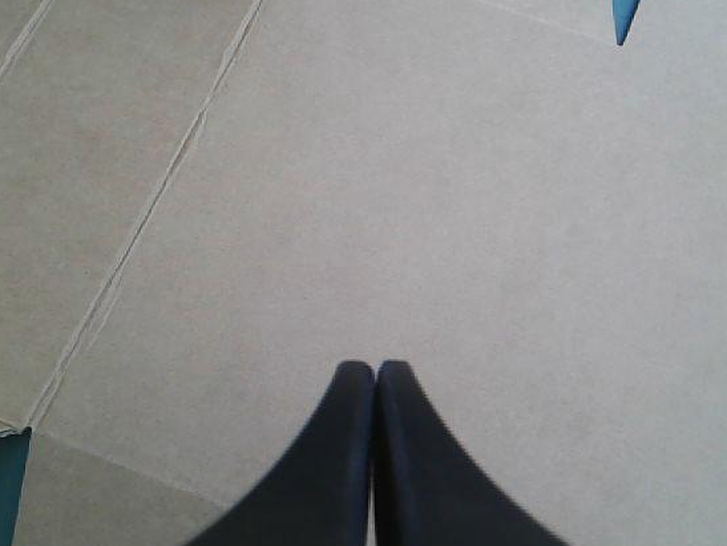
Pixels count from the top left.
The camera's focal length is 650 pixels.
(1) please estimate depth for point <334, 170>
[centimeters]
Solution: 30.7
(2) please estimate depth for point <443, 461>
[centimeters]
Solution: 8.6
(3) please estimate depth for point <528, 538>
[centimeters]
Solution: 6.9
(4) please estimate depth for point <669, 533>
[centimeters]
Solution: 27.1
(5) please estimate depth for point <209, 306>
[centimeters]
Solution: 28.5
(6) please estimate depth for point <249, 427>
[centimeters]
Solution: 27.2
